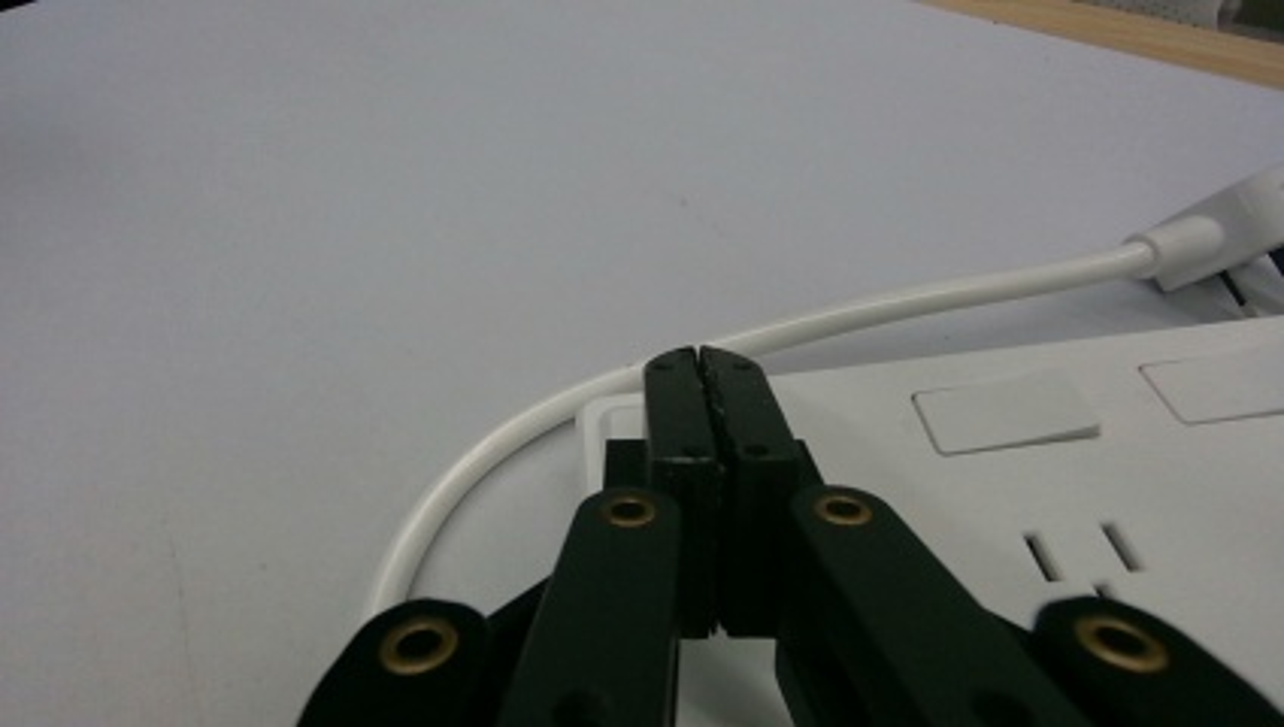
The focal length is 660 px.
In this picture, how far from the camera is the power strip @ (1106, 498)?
107 mm
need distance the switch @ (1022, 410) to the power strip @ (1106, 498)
19 mm
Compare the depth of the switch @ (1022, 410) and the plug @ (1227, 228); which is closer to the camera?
the switch
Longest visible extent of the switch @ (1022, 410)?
29 mm
